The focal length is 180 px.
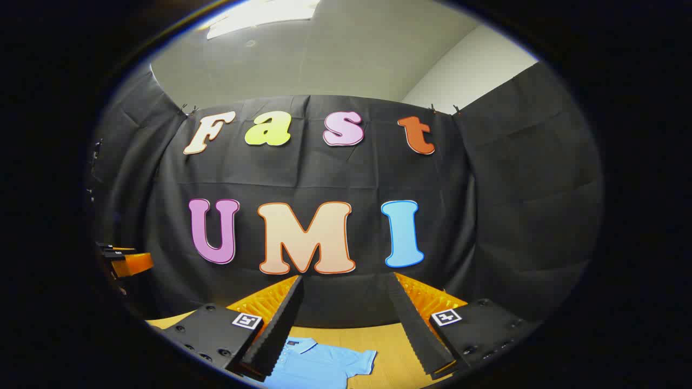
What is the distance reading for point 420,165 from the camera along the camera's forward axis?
795mm

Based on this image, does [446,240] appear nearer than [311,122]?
Yes

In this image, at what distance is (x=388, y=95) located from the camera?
2.474 metres

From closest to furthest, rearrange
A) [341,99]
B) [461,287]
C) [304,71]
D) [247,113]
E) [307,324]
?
[307,324] → [461,287] → [247,113] → [341,99] → [304,71]

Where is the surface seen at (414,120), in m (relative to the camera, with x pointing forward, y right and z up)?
(0.927, 0.428, 0.557)

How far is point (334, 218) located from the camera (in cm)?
64.6

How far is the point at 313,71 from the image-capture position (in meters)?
1.723

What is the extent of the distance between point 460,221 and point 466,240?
111 mm

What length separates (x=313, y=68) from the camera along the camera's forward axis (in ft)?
5.515

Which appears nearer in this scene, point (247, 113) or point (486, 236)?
point (486, 236)

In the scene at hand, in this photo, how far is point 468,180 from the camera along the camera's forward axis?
0.802 meters

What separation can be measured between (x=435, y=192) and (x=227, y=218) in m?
0.910

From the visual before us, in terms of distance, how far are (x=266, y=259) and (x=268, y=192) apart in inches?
11.39

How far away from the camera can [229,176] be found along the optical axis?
0.599 metres

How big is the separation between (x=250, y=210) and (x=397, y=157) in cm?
70.6

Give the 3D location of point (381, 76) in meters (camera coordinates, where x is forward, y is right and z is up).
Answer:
(2.012, 0.536, 2.141)

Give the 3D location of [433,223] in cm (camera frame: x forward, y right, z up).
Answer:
(68.7, 38.3, -12.2)

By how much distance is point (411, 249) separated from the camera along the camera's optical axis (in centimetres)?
63.4

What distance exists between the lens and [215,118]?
622 millimetres

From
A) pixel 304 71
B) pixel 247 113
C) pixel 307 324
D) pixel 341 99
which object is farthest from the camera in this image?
pixel 304 71

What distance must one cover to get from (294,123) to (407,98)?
265.7 cm

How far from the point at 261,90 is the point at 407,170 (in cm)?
246.6

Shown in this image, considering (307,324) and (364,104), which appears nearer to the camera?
(307,324)
